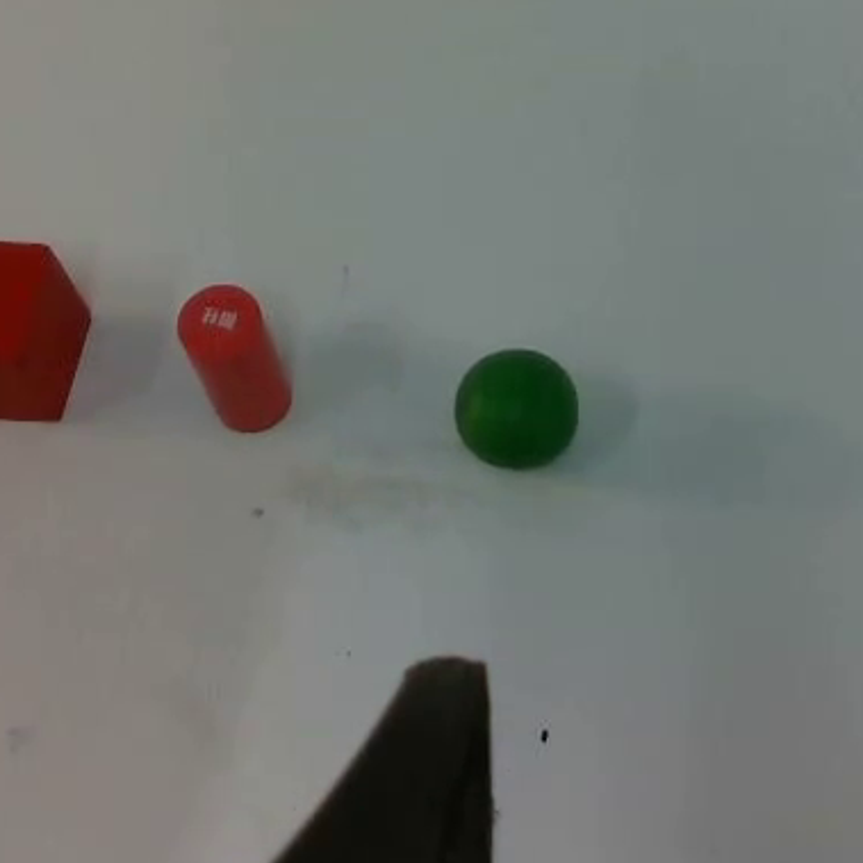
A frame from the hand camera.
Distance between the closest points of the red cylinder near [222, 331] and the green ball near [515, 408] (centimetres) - 6.5 centimeters
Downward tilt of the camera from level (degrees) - 61 degrees
